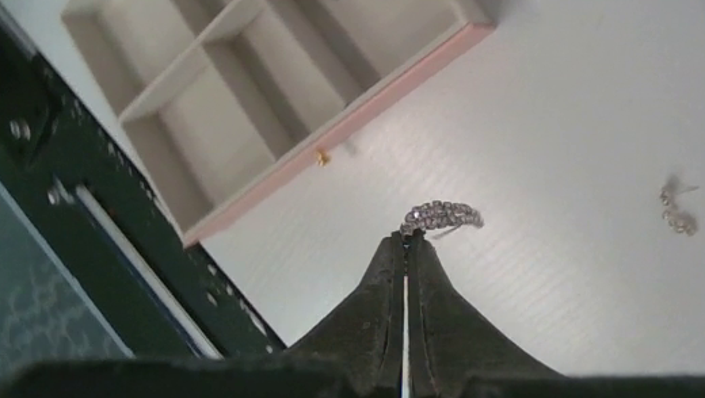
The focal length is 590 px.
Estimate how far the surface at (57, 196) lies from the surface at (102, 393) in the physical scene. About 471 millimetres.
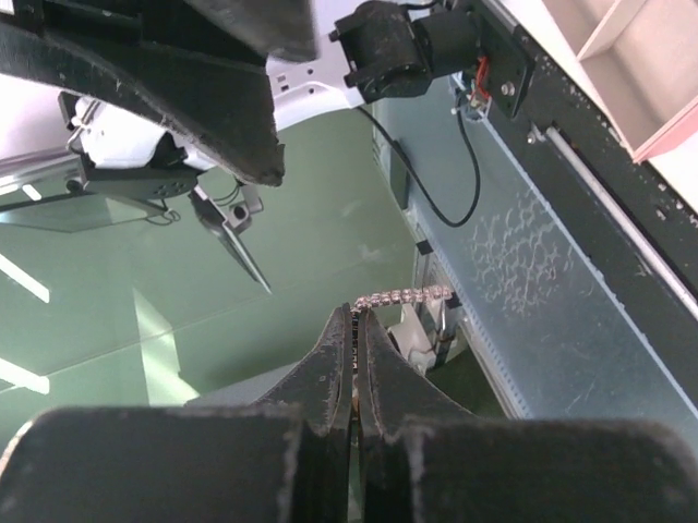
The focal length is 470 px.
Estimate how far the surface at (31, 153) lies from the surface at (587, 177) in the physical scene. About 838 millimetres.
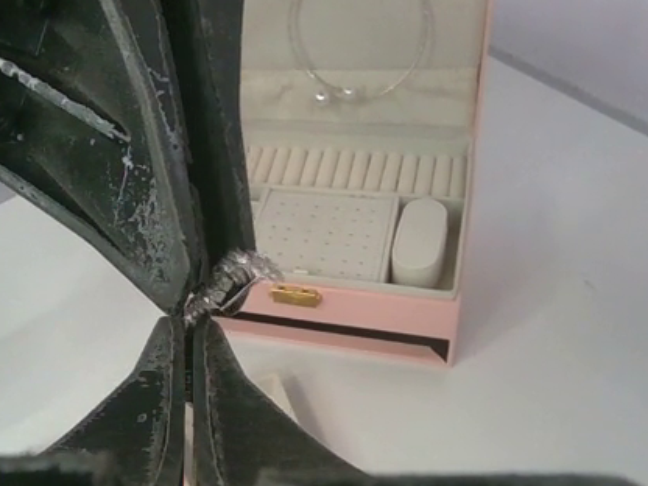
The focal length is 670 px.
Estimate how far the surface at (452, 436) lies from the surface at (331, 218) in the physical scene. About 184 millimetres.
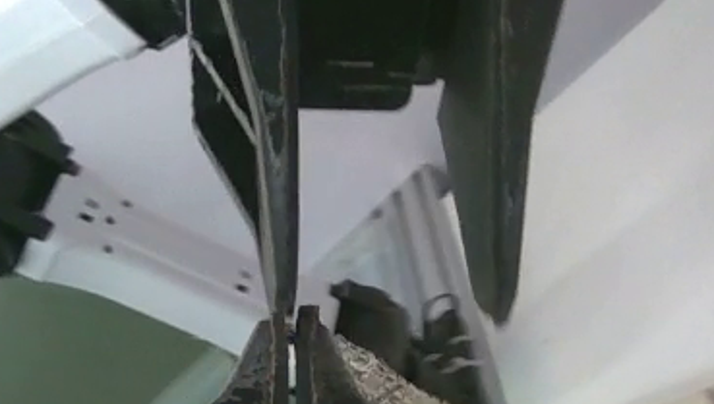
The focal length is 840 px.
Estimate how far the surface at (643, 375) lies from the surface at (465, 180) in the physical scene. About 380 millimetres.
